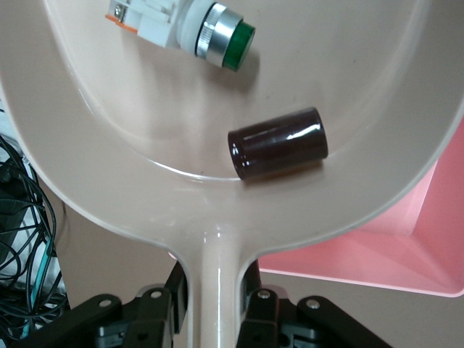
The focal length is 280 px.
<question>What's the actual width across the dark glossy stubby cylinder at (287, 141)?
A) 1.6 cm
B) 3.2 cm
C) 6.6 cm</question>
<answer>B</answer>
